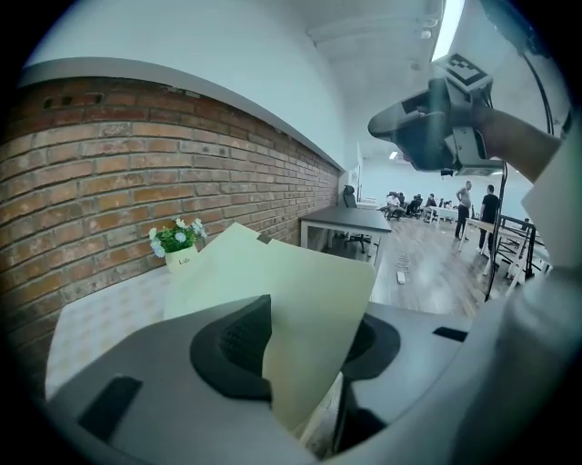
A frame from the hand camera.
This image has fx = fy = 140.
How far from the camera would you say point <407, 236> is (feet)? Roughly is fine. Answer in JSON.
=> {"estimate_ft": 9}
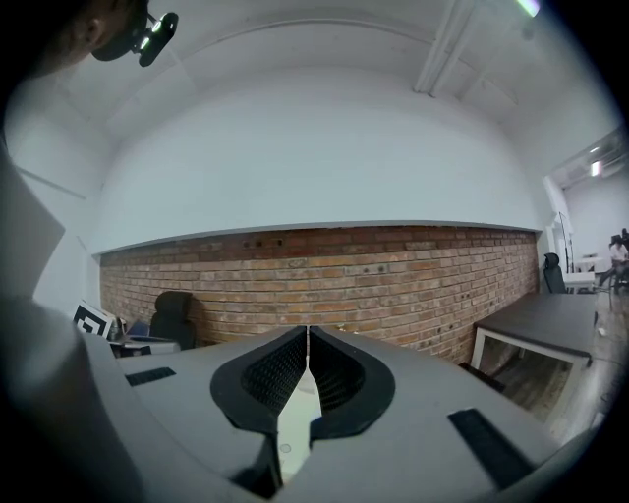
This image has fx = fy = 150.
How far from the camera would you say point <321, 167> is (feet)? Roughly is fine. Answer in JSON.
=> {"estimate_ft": 2}
